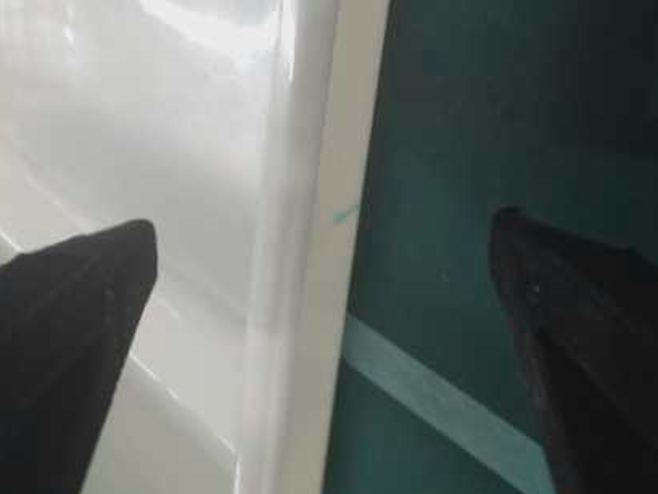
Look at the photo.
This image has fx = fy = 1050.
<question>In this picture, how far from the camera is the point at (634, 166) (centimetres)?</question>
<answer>15.7 cm.</answer>
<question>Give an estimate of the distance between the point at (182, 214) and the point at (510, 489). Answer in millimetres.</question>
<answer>108 mm.</answer>
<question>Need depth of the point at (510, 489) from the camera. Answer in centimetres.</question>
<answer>19.2 cm.</answer>
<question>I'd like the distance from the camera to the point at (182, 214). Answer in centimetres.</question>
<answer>25.7 cm.</answer>
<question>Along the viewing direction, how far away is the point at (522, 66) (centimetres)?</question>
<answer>16.9 cm.</answer>
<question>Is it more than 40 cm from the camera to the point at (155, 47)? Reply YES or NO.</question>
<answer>NO.</answer>
